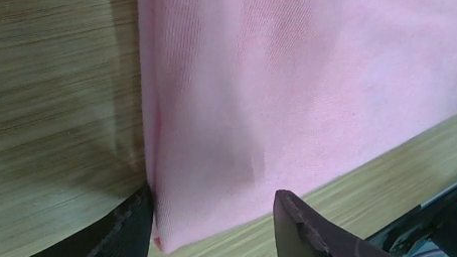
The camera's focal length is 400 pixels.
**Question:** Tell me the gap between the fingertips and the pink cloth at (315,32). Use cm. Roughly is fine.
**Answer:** 7 centimeters

